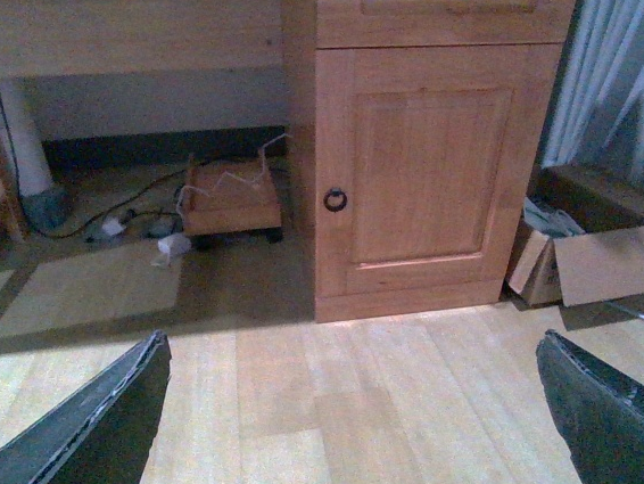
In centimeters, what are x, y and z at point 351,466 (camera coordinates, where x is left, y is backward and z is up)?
(-4.3, -66.5, -33.3)

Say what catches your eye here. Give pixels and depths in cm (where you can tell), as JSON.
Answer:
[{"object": "cardboard box", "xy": [592, 260]}, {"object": "cabinet door", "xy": [432, 169], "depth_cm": 81.5}]

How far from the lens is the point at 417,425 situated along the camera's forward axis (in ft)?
2.38

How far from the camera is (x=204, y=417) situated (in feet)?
2.43

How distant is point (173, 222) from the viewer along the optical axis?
4.386ft

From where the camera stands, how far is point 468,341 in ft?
2.96

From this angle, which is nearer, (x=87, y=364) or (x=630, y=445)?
(x=630, y=445)

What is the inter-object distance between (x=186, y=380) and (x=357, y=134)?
1.741 feet

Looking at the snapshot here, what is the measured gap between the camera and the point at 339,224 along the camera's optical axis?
83.6cm

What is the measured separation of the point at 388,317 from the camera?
37.34 inches

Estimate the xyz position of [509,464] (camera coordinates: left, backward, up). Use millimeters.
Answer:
(-277, -667, -329)

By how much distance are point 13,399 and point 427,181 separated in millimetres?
825

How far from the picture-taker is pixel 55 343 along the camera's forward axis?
898mm

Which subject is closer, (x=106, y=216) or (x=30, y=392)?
(x=30, y=392)

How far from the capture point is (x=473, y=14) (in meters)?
0.70

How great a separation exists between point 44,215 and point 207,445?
974mm

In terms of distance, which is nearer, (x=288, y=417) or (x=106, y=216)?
(x=288, y=417)
